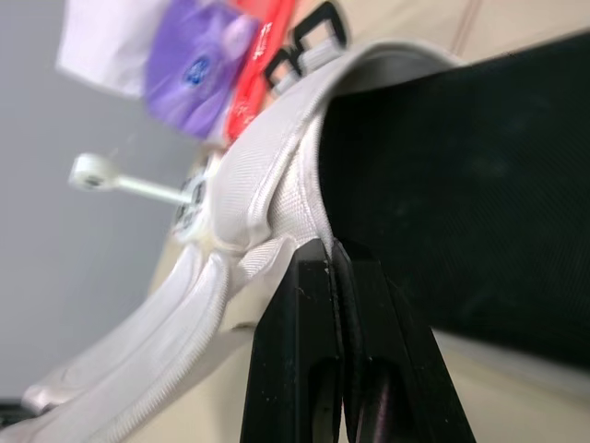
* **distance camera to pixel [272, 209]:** 4.4 inches
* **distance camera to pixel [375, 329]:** 2.5 inches
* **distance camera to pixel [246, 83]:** 13.7 inches
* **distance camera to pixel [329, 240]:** 3.9 inches
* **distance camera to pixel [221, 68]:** 13.5 inches
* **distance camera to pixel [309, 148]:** 4.2 inches
